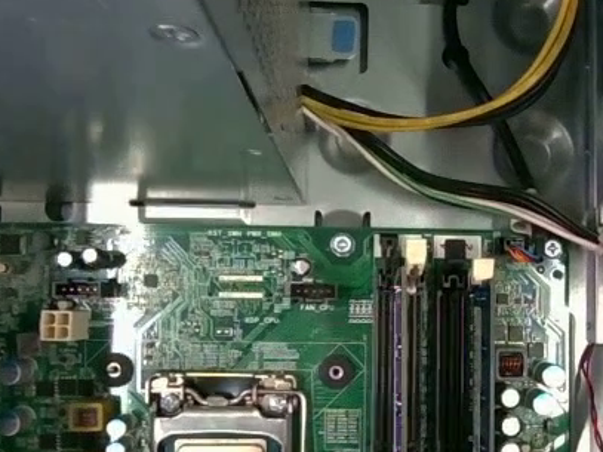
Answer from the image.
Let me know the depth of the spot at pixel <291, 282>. 200 millimeters
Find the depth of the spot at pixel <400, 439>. 185 millimeters
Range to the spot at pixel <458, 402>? 182 millimeters
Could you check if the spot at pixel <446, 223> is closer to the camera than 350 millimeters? yes
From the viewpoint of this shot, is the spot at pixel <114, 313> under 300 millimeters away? yes
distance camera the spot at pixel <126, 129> 124 millimeters
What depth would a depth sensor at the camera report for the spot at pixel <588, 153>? 208 millimeters
